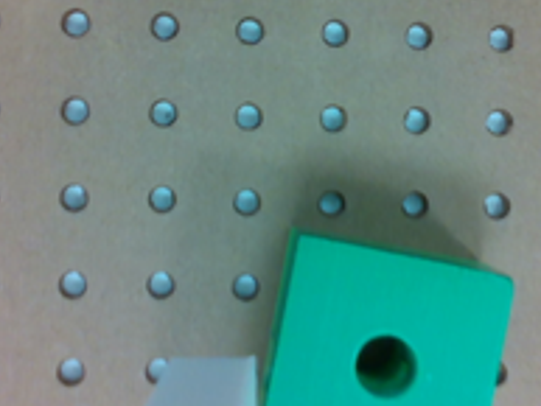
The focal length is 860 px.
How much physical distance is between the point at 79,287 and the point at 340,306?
0.079 metres

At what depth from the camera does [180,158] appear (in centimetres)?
25.3

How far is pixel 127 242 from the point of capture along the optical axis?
25.4 cm

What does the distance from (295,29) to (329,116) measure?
0.028 metres

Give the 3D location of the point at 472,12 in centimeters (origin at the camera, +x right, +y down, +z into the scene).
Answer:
(6.1, -5.7, 25.4)

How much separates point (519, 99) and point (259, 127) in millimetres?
79

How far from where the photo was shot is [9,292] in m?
0.253

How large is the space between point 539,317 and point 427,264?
0.057 metres

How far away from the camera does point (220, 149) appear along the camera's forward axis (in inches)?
9.97

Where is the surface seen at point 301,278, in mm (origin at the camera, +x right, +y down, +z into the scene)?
(8, 20, 226)

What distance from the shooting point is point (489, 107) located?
256 millimetres

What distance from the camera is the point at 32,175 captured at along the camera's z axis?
251 mm

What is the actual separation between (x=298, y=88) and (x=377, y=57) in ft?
0.083

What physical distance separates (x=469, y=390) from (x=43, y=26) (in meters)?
0.156

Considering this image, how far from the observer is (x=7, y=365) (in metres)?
0.255

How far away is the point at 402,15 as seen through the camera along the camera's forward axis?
0.253 m

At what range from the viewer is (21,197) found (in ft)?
0.825

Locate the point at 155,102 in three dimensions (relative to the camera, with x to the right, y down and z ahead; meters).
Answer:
(-0.034, -0.030, 0.251)
